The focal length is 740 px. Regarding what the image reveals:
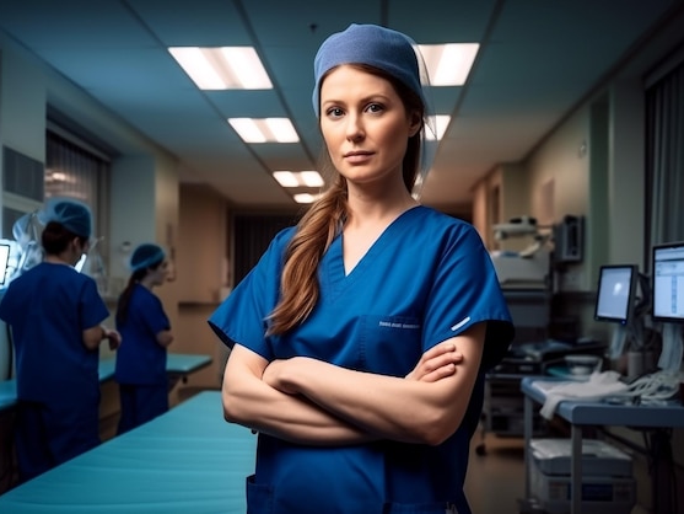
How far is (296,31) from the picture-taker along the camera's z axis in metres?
3.93

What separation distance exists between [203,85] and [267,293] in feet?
13.6

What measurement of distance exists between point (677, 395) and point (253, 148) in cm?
502

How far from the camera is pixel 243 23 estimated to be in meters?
3.82

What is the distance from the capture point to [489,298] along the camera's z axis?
966mm

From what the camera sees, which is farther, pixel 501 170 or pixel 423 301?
pixel 501 170

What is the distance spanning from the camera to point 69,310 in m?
3.13

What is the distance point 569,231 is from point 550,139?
1.32 m

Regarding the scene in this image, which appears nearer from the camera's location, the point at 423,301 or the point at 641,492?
the point at 423,301

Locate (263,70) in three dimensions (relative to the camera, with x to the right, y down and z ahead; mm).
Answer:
(-496, -1174, 4632)

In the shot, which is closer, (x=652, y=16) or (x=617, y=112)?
(x=652, y=16)

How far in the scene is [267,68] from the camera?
15.0 ft

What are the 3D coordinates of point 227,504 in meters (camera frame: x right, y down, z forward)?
(-0.34, 0.74, 2.19)

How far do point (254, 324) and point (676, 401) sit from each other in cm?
218

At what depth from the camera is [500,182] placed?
314 inches

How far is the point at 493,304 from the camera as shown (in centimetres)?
96

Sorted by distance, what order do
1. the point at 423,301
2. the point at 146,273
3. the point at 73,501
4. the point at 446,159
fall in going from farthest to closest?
the point at 446,159
the point at 146,273
the point at 73,501
the point at 423,301

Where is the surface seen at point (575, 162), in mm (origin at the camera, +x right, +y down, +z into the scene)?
(1829, -737, 5806)

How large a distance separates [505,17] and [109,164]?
4.45m

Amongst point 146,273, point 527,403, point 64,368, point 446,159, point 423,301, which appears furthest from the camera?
point 446,159

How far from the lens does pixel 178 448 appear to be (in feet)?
9.57

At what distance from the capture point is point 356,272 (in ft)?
3.38

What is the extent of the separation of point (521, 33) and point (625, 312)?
5.27ft
